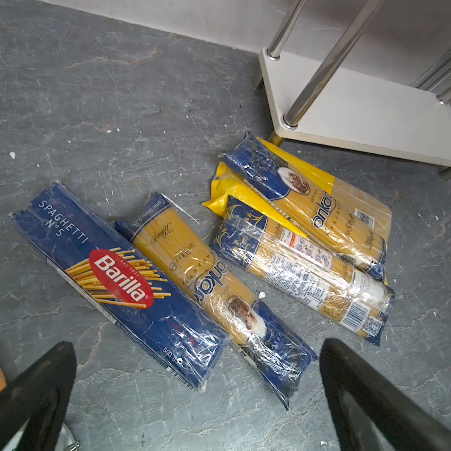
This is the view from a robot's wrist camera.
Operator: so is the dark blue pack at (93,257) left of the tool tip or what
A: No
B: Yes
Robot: B
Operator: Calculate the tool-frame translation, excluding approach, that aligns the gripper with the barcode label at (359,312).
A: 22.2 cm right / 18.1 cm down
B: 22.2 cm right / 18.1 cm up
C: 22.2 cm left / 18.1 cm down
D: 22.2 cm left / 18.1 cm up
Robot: A
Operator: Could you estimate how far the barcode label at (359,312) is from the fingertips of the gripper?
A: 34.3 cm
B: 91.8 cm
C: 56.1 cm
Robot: A
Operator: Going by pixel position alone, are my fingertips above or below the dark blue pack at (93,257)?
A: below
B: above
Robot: A
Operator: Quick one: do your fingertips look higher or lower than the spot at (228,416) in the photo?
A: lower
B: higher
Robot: B
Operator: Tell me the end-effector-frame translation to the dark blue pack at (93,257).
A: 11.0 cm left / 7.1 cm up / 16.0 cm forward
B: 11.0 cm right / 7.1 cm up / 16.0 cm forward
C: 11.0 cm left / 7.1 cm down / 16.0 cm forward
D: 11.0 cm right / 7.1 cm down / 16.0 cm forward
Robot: C
